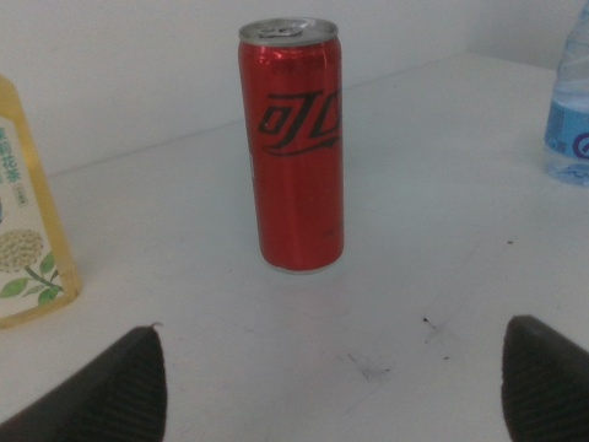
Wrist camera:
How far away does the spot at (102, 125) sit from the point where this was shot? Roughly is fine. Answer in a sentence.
The z-distance from the camera to the spot at (102, 125) is 21 inches.
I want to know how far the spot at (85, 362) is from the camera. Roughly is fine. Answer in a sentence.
The spot at (85, 362) lies at roughly 12 inches from the camera.
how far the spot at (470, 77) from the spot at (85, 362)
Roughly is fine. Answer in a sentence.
Between the spot at (470, 77) and the spot at (85, 362), the distance is 22 inches.
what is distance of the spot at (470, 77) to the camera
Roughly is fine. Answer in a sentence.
In this image, the depth of the spot at (470, 77) is roughly 27 inches.
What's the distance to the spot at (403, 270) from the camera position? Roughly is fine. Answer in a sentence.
As far as I can tell, the spot at (403, 270) is 14 inches from the camera.
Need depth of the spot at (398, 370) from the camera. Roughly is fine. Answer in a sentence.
From where the picture was taken, the spot at (398, 370) is about 11 inches away.
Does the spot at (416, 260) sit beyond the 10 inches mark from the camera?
Yes.
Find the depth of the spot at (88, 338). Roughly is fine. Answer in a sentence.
The camera's distance to the spot at (88, 338) comes out to 13 inches.
